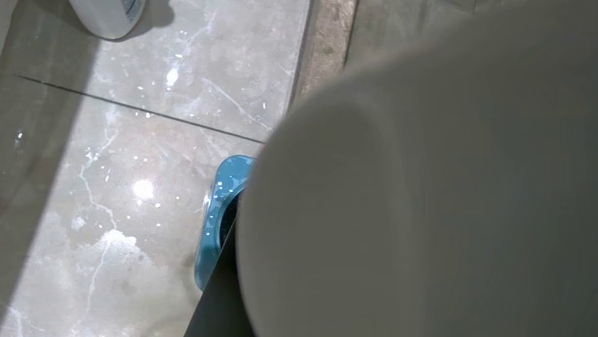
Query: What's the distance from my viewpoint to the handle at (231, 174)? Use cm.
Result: 27.1 cm.
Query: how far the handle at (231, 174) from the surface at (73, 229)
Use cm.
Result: 24.7 cm.
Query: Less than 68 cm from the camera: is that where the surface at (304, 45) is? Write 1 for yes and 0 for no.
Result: 1
